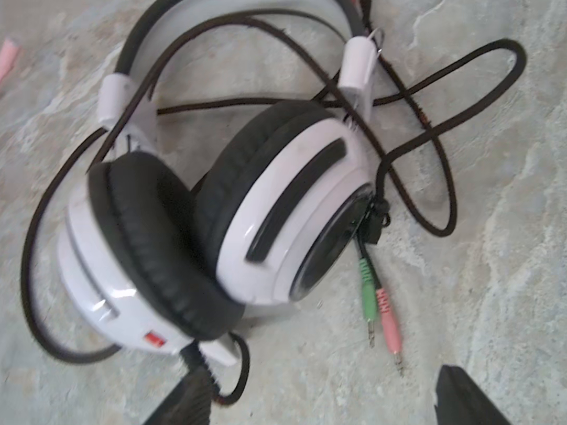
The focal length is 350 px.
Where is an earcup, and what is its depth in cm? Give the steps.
Pixel: (140, 197)
Endpoints: (120, 156), (205, 340)
Apparent span = √((205 - 120)² + (340 - 156)²) = 203 px
Real span ≈ 8.7 cm
Depth = focal length × real span / apparent span = 350 × 8.7 / 203 = 15.0 cm
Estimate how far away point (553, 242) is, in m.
0.22
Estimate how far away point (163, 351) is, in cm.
15.7
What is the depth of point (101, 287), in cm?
13.9
